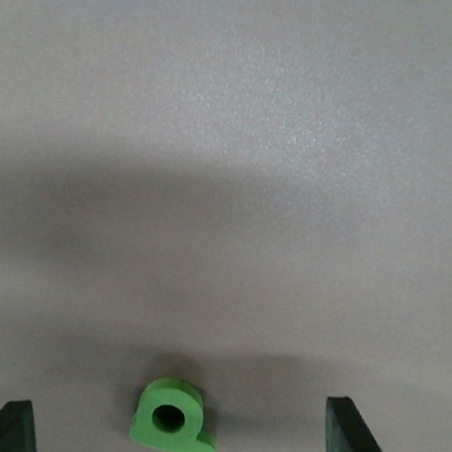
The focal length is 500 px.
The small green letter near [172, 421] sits 2cm from the gripper's fingertips.
